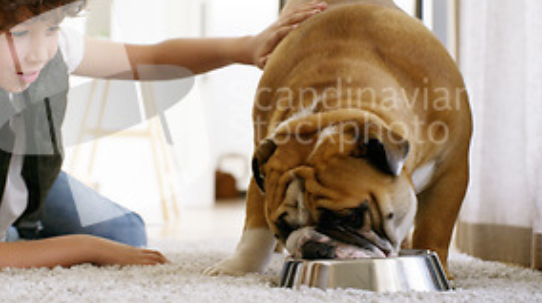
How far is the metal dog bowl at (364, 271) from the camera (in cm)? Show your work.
Edge pixels: (280, 274), (443, 270)
Actual size ≈ 21.4 cm
Size in pixels = √((443 - 280)² + (274 - 270)²) = 163 px
Focal length ≈ 840 px
Depth = focal length × actual size / size in pixels = 840 × 21.4 / 163 = 110.3 cm
